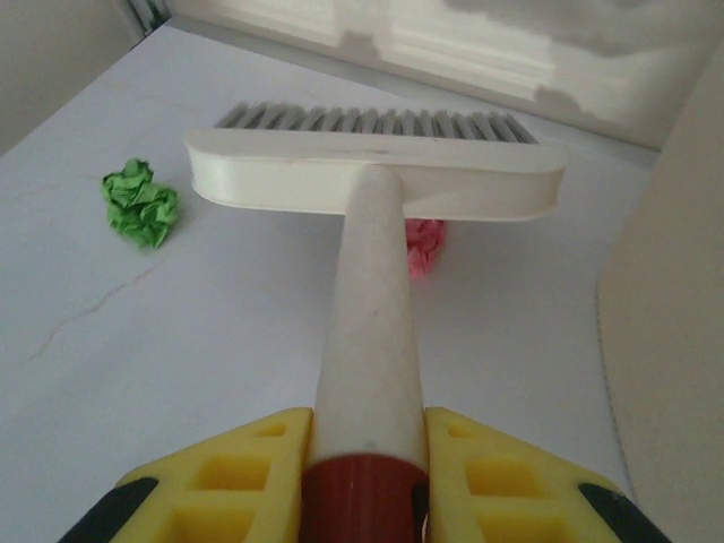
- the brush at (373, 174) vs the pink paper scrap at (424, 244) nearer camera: The brush
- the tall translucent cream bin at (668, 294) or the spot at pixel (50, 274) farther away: The spot at pixel (50, 274)
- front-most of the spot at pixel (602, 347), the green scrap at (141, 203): The spot at pixel (602, 347)
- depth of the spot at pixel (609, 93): 30.7 cm
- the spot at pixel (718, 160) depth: 14.2 cm
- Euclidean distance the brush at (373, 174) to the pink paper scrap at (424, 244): 12.0 cm
